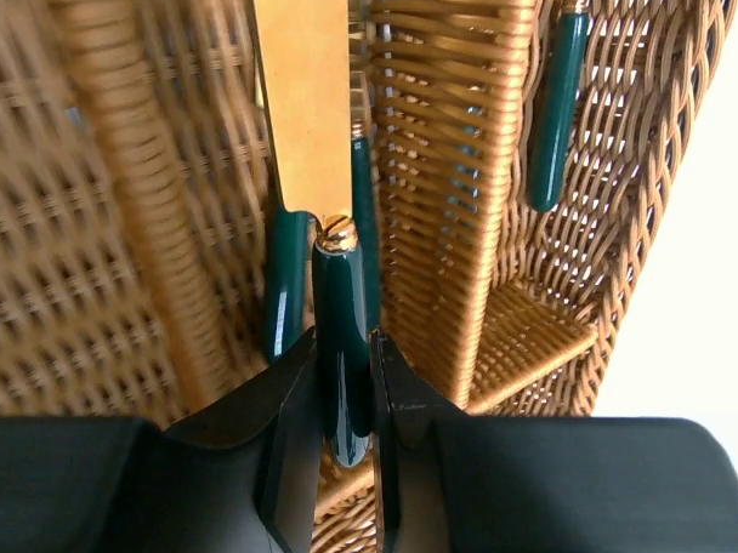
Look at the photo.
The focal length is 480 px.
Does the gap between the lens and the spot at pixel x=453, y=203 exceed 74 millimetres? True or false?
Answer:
True
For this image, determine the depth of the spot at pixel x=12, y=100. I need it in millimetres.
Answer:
104 millimetres
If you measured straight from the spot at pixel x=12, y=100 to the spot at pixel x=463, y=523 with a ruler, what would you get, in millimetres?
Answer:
124 millimetres
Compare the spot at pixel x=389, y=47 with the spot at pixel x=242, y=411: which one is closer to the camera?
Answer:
The spot at pixel x=242, y=411
